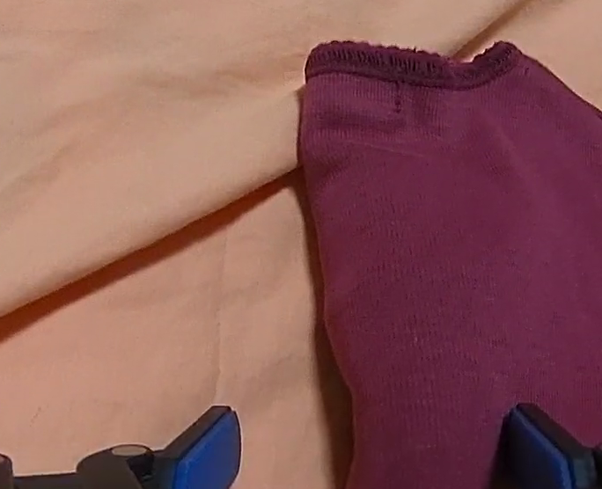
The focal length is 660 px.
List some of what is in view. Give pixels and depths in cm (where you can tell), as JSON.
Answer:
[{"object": "small maroon garment", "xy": [509, 252]}, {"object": "orange bedsheet", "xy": [16, 24], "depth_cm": 17.5}]

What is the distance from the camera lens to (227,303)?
0.174m

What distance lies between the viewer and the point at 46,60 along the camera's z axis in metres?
0.177

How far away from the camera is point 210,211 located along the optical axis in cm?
18.1

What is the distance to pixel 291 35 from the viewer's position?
21.9 cm

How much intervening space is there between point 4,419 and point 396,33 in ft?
0.600

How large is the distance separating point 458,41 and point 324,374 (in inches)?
5.50

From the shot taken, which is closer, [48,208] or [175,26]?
[48,208]

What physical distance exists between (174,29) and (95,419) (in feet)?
0.408

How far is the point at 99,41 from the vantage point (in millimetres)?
188

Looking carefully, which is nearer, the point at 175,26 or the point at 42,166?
the point at 42,166

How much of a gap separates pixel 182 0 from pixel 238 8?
0.066ft

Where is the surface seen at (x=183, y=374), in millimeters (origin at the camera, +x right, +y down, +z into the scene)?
(-30, 32, 160)

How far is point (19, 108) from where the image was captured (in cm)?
16.8

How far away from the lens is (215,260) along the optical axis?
178 mm

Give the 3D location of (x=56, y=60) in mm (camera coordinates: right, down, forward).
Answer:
(-73, -54, 179)

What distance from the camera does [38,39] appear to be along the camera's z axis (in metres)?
0.177
